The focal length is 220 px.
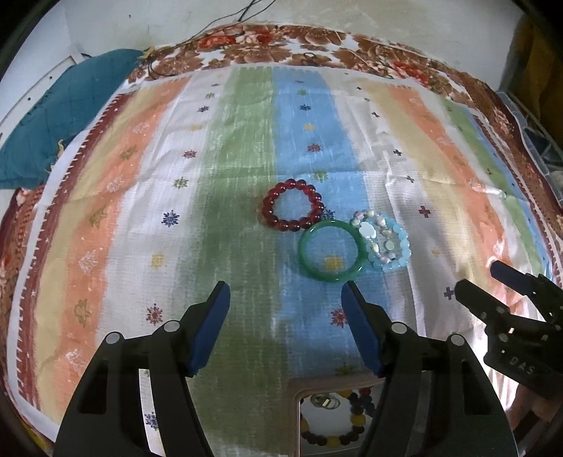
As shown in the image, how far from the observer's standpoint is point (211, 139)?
30.3 cm

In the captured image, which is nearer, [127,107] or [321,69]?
[127,107]

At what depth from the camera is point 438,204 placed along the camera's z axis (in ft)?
0.86

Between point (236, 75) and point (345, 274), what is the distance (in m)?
0.50

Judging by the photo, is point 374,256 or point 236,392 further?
point 374,256

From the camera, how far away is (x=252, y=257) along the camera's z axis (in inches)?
8.74

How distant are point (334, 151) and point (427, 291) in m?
0.23

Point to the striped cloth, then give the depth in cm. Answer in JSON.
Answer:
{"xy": [242, 197], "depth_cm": 25.7}

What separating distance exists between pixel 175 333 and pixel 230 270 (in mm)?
143

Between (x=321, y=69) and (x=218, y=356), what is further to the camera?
(x=321, y=69)

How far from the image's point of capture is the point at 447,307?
0.19 m

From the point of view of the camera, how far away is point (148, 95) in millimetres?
390

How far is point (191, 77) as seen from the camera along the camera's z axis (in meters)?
0.42

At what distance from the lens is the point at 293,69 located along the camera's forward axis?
44.2cm

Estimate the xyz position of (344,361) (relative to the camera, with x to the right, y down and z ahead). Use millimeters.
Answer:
(57, 124, 176)

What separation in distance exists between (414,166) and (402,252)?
166 millimetres

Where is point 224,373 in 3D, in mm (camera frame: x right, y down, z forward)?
(-55, 128, 160)

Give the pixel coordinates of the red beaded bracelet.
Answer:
(292,204)

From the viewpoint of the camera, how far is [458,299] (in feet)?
0.39
